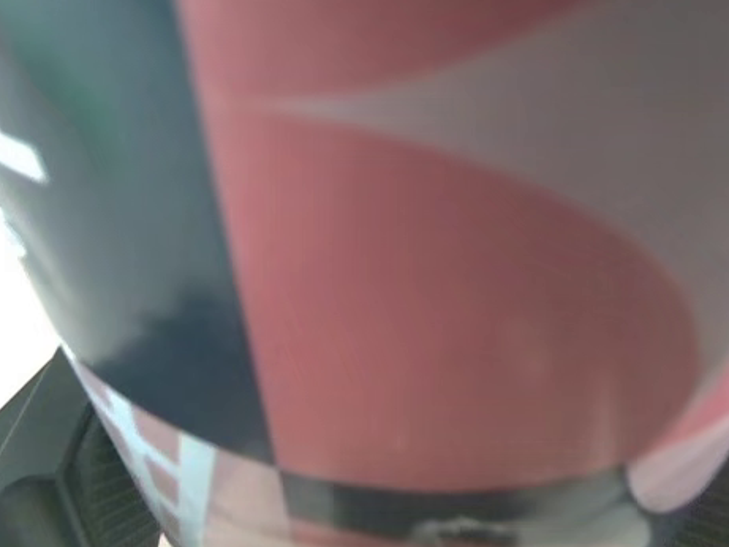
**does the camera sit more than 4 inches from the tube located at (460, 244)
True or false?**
false

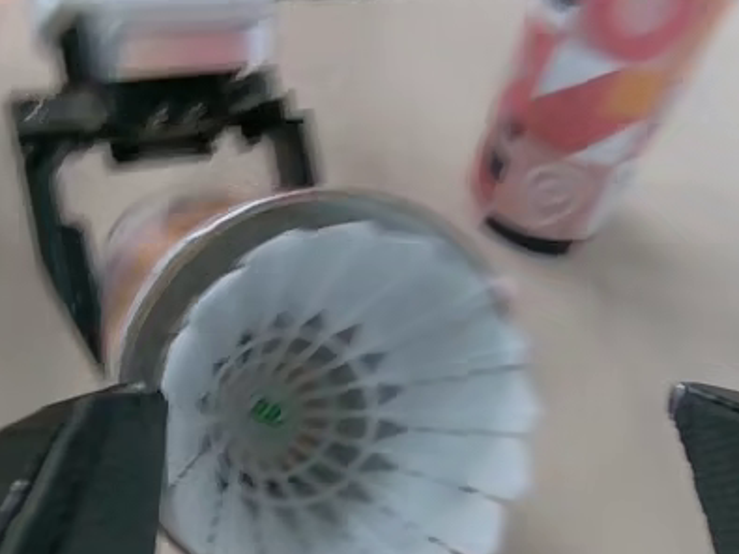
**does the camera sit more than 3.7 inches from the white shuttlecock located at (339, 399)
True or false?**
true

